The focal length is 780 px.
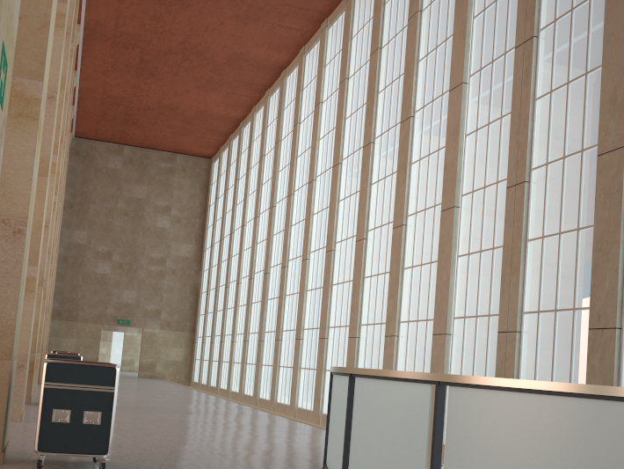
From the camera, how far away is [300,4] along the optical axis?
34.7 meters

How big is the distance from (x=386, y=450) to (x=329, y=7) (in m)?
28.5

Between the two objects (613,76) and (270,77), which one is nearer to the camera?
(613,76)

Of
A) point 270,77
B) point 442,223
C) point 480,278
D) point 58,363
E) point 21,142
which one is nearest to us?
point 58,363

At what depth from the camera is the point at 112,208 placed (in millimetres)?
58370

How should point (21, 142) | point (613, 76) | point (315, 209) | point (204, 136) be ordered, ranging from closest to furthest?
point (21, 142), point (613, 76), point (315, 209), point (204, 136)

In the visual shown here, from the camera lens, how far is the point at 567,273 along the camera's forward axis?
16.6 meters

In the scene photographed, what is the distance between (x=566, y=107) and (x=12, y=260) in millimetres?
12150

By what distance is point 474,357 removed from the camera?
19.6 meters

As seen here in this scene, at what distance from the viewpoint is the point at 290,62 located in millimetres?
41144

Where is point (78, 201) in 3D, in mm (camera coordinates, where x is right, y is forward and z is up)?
(-17294, 57662, 2456)

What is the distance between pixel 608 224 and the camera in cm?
1534

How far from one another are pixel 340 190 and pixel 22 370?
16755 millimetres

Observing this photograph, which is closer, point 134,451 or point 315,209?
point 134,451

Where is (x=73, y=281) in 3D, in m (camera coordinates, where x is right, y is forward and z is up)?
(-17.55, 56.72, -3.42)

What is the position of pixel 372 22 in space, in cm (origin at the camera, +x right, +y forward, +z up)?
(227, 3037, 799)

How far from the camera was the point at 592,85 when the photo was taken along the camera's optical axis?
16.8m

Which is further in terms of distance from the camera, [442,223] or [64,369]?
[442,223]

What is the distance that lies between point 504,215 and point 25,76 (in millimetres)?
11708

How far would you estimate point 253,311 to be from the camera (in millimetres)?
42577

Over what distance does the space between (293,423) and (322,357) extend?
702cm

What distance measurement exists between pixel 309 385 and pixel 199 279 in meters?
29.4

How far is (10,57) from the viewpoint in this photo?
6.33 metres
